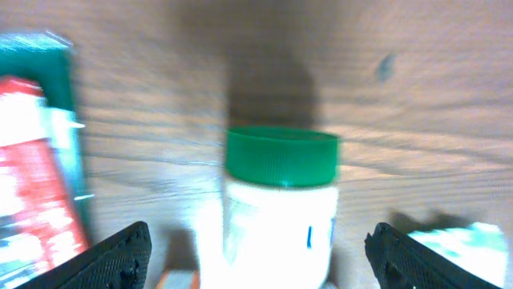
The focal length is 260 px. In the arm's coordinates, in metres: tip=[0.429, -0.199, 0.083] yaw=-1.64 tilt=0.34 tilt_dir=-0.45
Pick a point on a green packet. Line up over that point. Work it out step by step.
Green packet: pixel (36, 52)
Spot straight below the gripper: (247, 204)
Error right in the image ≈ -0.126 m
Error up in the image ≈ 0.078 m
Image right, in the arm's axes = (cos(yaw), sin(yaw)) = (cos(-1.64), sin(-1.64)) = (-0.069, -0.998)
Image up, in the arm's axes = (-sin(yaw), cos(yaw)) = (0.998, -0.069)
Move = error right * image right + error up * image up = -0.126 * (-0.069, -0.998) + 0.078 * (0.998, -0.069) = (0.087, 0.120) m
Goal = tip + move = (0.429, -0.199) + (0.087, 0.120) = (0.516, -0.079) m
Length of the move = sqrt(0.087^2 + 0.120^2) = 0.148 m
Lined up before the move (within 0.02 m)? 0.148 >= 0.02, so no
